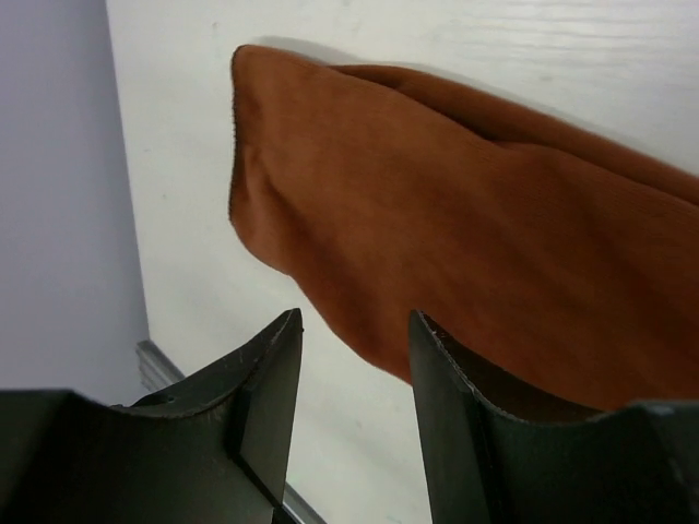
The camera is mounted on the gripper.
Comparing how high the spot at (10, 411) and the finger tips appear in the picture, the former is lower.
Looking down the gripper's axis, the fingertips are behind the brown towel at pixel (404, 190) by 3.4 inches.
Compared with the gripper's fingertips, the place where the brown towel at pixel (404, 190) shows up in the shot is higher.
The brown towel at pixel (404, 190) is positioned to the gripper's right.
